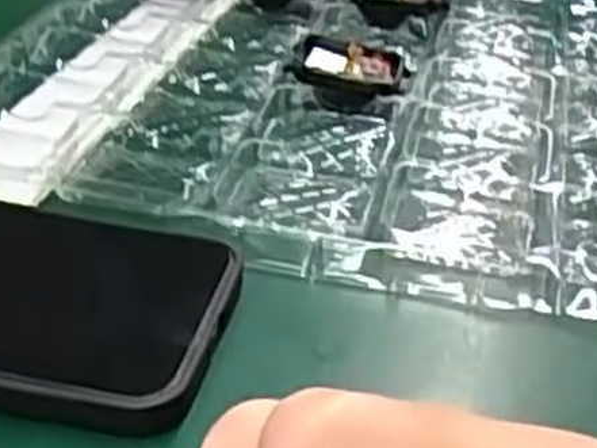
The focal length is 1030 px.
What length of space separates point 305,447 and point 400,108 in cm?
28.3

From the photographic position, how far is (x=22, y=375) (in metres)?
0.25

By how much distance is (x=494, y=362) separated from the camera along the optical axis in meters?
0.28

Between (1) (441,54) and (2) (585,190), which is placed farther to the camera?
(1) (441,54)

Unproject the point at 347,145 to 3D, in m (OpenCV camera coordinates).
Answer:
(0.018, -0.029, 0.384)

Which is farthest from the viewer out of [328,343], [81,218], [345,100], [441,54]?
[441,54]

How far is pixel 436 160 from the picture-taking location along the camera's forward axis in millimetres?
373

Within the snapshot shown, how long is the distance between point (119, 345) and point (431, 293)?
9.7 centimetres

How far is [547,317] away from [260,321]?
0.278 feet

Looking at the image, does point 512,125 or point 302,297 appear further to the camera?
point 512,125

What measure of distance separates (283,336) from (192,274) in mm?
32

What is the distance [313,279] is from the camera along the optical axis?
31.2 centimetres

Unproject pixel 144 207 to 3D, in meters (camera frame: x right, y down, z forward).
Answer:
(-0.049, -0.005, 0.329)

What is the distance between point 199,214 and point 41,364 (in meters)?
0.09

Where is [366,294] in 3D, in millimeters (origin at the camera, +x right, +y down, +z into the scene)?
(21, 21, 310)

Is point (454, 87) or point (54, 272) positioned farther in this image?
point (454, 87)

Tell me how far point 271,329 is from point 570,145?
16.6cm

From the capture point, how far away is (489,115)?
0.41 m

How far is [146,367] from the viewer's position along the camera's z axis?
25.6 cm

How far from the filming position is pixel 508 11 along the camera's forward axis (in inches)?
20.32

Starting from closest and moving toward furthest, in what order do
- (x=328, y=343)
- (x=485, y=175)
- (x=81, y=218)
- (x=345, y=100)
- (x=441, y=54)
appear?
(x=328, y=343) → (x=81, y=218) → (x=485, y=175) → (x=345, y=100) → (x=441, y=54)

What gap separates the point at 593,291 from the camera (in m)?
0.30

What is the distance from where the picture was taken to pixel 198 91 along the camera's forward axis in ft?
1.39
